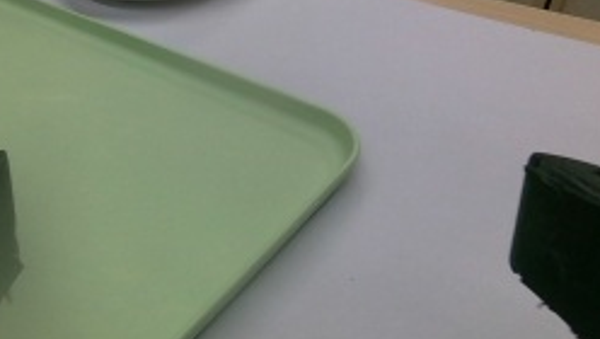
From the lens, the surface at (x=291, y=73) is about 0.346 meters away.
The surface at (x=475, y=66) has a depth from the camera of 0.365 meters.
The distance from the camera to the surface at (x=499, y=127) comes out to 0.312 meters.
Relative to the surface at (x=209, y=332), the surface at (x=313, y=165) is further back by 0.074 meters.
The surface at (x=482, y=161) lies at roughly 0.287 meters from the camera.
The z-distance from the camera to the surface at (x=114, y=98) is 0.302 meters.
